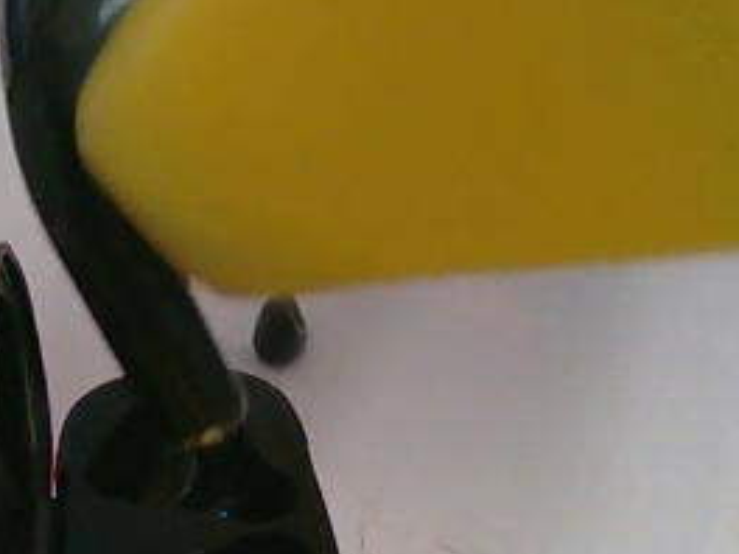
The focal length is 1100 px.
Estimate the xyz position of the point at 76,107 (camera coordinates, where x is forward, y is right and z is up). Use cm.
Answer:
(5.9, -1.6, 0.9)

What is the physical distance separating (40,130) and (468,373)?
9.87 inches

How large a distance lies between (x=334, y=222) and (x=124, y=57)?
0.014 m

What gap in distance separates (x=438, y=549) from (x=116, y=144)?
0.201 m

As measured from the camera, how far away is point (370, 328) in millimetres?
315

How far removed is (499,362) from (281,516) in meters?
0.232

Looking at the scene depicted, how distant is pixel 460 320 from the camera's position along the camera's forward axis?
12.83 inches

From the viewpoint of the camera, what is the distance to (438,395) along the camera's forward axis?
0.963 feet

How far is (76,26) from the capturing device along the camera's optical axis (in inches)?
2.31

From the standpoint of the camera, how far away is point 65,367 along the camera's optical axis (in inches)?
10.90

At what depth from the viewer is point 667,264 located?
1.217 ft

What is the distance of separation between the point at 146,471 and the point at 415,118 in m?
0.046

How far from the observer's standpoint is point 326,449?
0.878 ft

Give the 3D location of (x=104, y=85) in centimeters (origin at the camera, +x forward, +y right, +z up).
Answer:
(5.7, -1.4, 1.0)

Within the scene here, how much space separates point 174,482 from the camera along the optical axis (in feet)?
0.283

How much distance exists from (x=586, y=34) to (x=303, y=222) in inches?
0.67

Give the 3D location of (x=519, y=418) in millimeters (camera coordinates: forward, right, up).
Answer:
(290, 38, -37)

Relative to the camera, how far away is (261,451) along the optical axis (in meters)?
0.088
